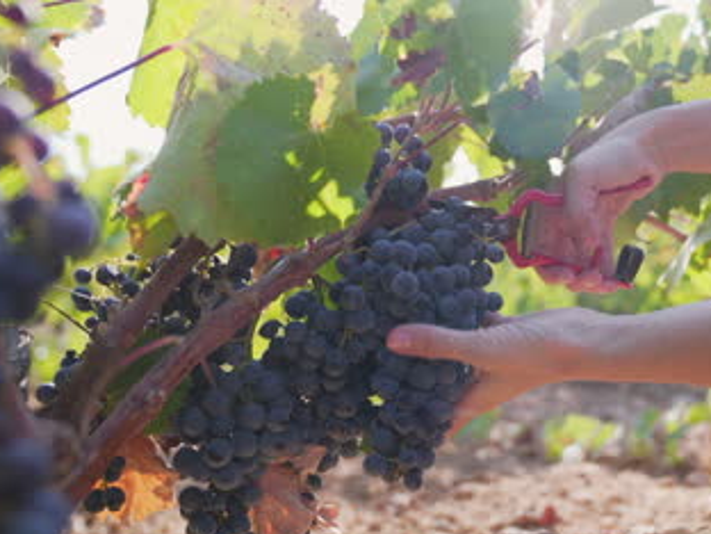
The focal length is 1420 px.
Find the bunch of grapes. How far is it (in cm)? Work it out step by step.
Pixel: (365, 318)
Opposite edges: (333, 464), (429, 158)
Apparent size = √((429 - 333)² + (464 - 158)²) = 321 px
Physical size ≈ 19.5 cm
Depth = focal length × physical size / apparent size = 1420 × 19.5 / 321 = 86.3 cm
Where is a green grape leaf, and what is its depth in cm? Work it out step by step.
Pixel: (192, 167)
Opposite edges: (188, 233), (192, 71)
Apparent size = √((192 - 188)² + (233 - 71)²) = 162 px
Physical size ≈ 9.8 cm
Depth = focal length × physical size / apparent size = 1420 × 9.8 / 162 = 85.9 cm
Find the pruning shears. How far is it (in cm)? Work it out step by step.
Pixel: (527, 229)
Opposite edges: (493, 222), (646, 254)
Apparent size = √((646 - 493)² + (254 - 222)²) = 156 px
Physical size ≈ 10.4 cm
Depth = focal length × physical size / apparent size = 1420 × 10.4 / 156 = 94.7 cm
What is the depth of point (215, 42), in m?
0.91
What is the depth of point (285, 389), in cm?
86.8
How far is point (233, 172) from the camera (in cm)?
86.9
